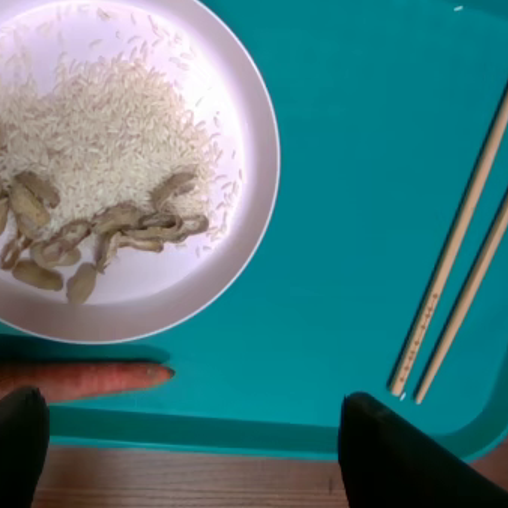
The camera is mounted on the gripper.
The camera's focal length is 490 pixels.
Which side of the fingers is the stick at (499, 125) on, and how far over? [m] right: 0.185 m
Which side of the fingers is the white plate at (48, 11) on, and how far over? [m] left: 0.069 m
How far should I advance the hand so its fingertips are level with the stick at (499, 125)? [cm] 22.5 cm
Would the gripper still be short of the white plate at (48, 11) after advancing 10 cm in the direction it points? yep
